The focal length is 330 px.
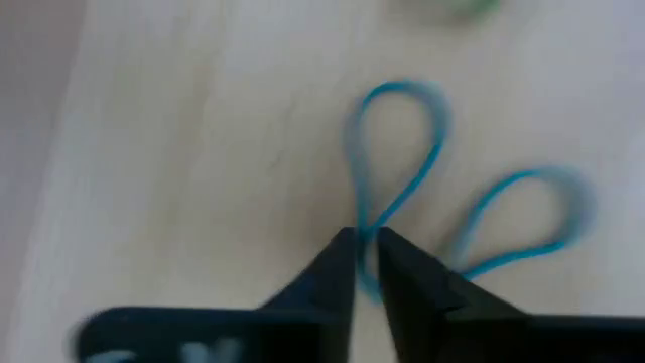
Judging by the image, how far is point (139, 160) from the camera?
109 mm

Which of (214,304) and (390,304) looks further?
(214,304)

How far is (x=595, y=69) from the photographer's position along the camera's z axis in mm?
105

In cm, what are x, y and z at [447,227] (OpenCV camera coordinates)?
(4.1, 1.4, 11.0)

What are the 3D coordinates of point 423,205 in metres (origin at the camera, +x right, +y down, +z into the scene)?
(0.033, 0.007, 0.109)

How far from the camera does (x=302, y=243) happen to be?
4.35 inches

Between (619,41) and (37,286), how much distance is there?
8.34 inches

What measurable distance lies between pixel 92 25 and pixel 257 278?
3.92 inches

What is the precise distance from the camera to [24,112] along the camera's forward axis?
0.354ft

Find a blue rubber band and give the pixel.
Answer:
(402, 142)

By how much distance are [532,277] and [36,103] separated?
177 millimetres

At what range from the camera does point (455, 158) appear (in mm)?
108

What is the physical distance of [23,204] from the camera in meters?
0.110

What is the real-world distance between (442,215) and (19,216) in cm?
14.4

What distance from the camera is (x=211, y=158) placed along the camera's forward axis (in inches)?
4.27

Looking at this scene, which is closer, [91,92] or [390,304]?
[390,304]

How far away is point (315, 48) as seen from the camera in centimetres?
10.6

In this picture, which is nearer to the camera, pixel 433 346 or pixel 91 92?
pixel 433 346
